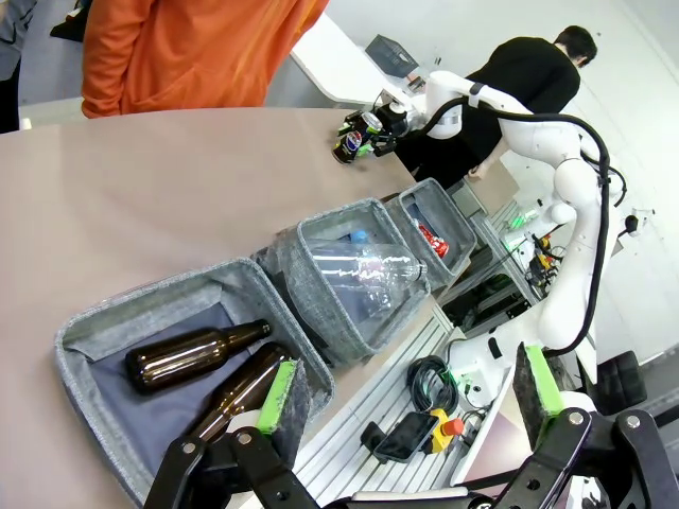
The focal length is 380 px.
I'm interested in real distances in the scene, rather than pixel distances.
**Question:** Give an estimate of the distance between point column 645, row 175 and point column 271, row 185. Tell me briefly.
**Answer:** Looks like 128.0 in.

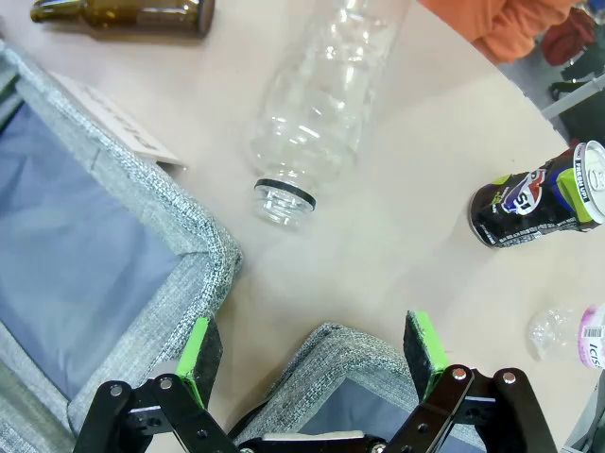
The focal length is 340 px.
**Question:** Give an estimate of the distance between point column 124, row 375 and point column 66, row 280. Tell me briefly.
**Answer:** Looks like 3.5 in.

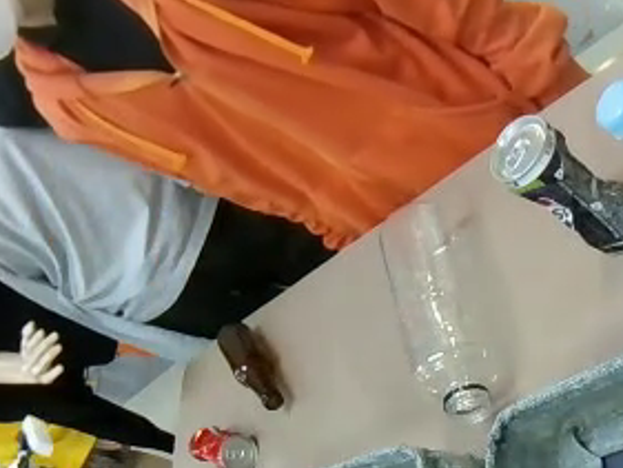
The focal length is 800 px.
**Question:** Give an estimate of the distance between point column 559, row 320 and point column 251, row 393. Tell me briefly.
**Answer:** Looks like 21.7 in.

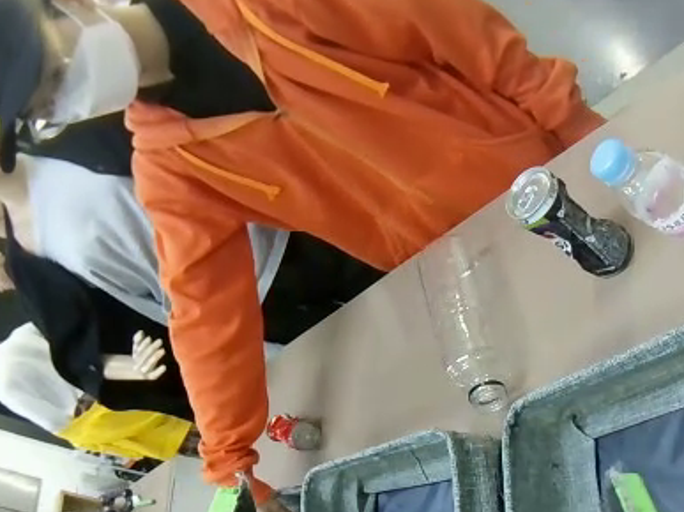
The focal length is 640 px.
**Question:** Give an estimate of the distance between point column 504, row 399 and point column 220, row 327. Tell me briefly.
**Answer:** Looks like 15.8 in.

